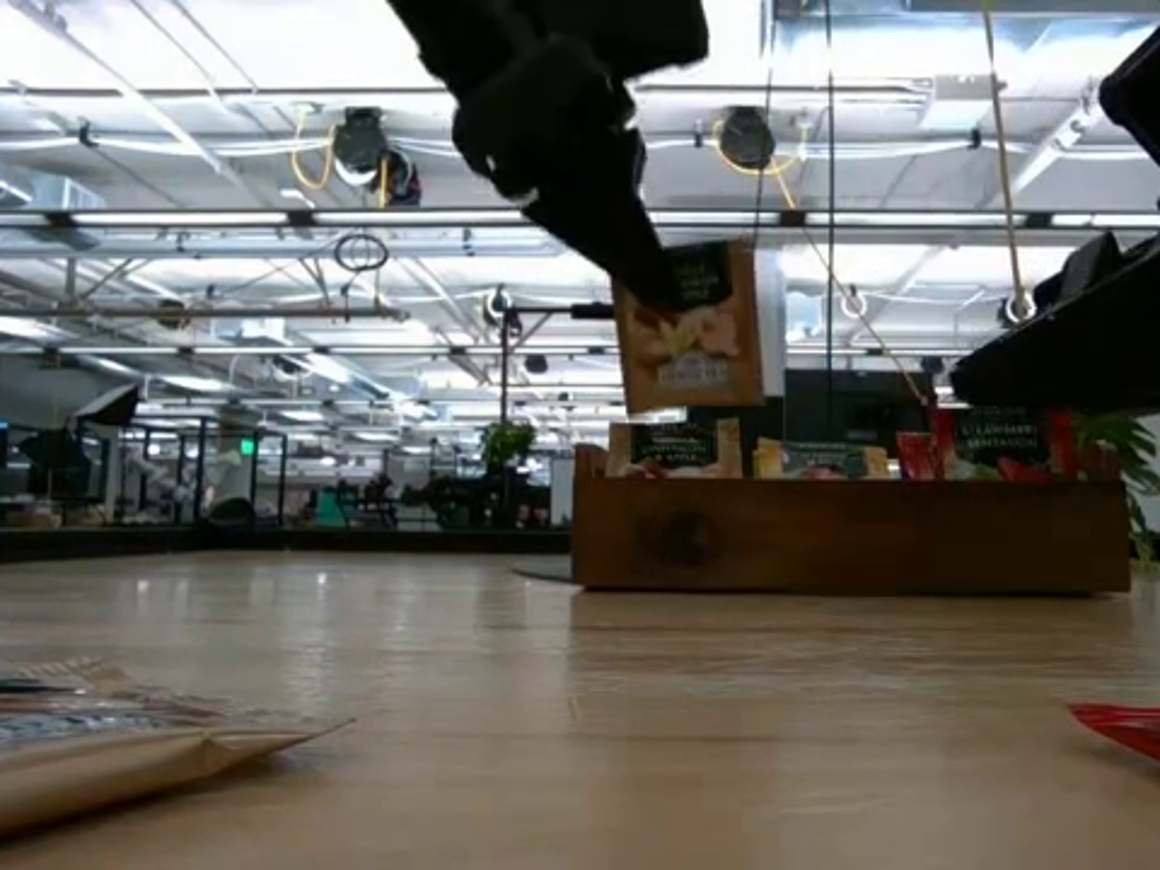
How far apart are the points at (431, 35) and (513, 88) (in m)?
0.094
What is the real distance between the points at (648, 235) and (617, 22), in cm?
8.3
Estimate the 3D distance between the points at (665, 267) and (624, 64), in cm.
9.4
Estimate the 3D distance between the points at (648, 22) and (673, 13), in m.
0.010
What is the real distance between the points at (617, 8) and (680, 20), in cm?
2.5
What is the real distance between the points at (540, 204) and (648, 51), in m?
0.085
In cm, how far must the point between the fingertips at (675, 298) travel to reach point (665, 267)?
1.6
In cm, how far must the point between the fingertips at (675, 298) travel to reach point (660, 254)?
2.2
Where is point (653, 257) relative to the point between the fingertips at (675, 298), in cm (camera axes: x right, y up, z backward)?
-1.0, 1.6, 1.2
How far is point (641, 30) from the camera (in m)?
0.314
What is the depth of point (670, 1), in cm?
31.2
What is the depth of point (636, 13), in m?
0.313
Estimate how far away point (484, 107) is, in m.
0.256
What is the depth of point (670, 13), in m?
0.313
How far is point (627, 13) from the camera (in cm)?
31.3
